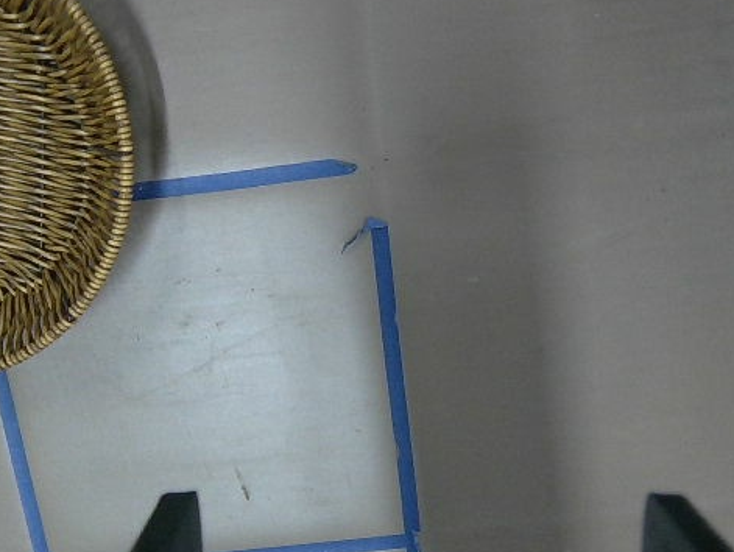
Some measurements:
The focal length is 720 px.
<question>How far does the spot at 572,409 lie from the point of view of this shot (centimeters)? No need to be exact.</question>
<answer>44 cm.</answer>
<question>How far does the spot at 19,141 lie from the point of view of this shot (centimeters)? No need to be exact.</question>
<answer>39 cm.</answer>
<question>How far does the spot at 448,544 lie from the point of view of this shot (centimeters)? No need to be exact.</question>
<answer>46 cm.</answer>
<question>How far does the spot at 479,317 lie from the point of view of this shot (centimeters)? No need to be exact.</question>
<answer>42 cm.</answer>
